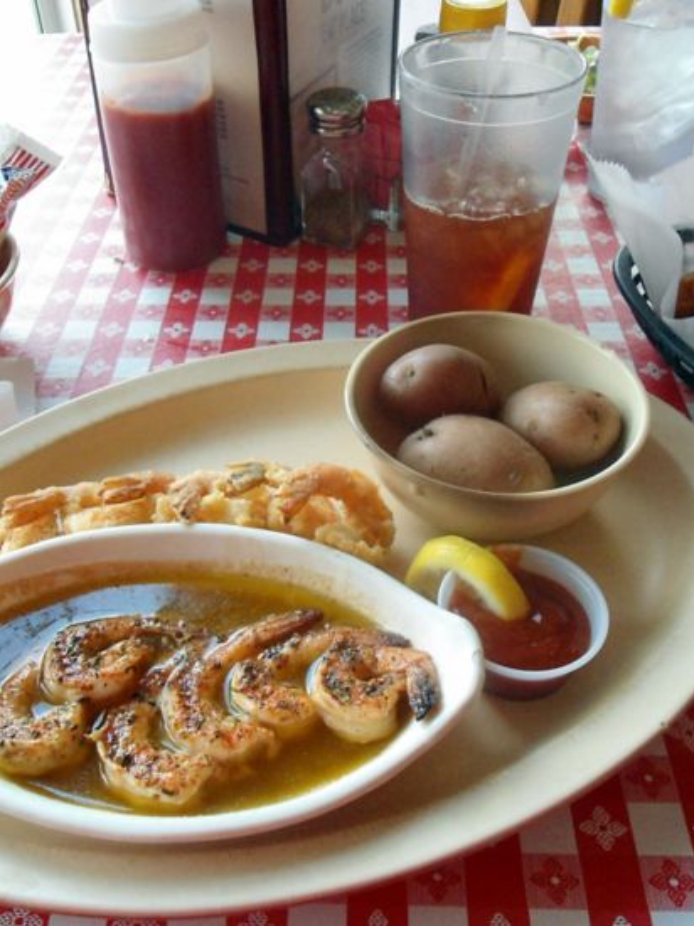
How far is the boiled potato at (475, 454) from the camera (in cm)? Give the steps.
Opposite edges: (396, 453), (554, 480)
Actual size ~ 6.6 cm
Size in pixels = sqrt((554 - 396)**2 + (480 - 453)**2) = 160 px
Focal length ~ 990 px
Depth = focal length * actual size / size in pixels = 990 * 6.6 / 160 = 40.8 cm
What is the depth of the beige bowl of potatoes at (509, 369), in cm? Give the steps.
Opposite edges: (346, 413), (651, 413)
Actual size ~ 13.1 cm
Size in pixels = 651 - 346 = 305 px
Depth = focal length * actual size / size in pixels = 990 * 13.1 / 305 = 42.5 cm
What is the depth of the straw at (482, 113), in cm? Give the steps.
Opposite edges: (500, 24), (463, 182)
Actual size ~ 8.7 cm
Size in pixels = sqrt((500 - 463)**2 + (182 - 24)**2) = 162 px
Depth = focal length * actual size / size in pixels = 990 * 8.7 / 162 = 53.2 cm
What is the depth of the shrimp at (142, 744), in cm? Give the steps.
Opposite edges: (179, 650), (179, 810)
Actual size ~ 5.4 cm
Size in pixels = 810 - 650 = 160 px
Depth = focal length * actual size / size in pixels = 990 * 5.4 / 160 = 33.4 cm
